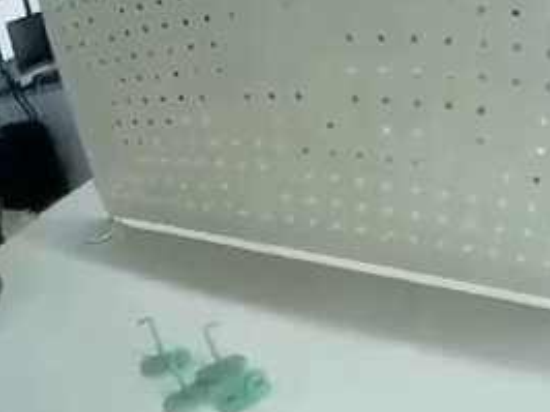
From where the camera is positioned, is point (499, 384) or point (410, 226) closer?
point (499, 384)

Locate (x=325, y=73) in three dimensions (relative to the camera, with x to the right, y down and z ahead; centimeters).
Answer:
(4.2, -10.9, 34.8)

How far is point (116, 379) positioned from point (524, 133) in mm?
395

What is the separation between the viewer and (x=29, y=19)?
8.019 ft

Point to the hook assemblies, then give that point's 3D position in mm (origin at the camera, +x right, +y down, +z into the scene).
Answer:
(201, 375), at (-60, 141, 342)

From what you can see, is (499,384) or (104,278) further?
(104,278)

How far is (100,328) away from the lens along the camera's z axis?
40.9 centimetres

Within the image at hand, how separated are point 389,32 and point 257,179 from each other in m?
0.199

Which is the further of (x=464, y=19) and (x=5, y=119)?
(x=5, y=119)

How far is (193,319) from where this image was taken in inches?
15.98

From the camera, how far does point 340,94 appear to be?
35.2cm

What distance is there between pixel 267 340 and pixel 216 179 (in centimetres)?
18.3

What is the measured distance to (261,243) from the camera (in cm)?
48.3

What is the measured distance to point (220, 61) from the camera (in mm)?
386

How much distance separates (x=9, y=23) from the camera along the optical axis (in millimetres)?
2436

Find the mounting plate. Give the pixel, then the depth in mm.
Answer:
[418,59], 307 mm

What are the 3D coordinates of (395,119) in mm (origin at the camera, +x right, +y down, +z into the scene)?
(98, -71, 340)

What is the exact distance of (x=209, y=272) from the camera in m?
0.466

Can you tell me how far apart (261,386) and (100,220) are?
0.396 meters
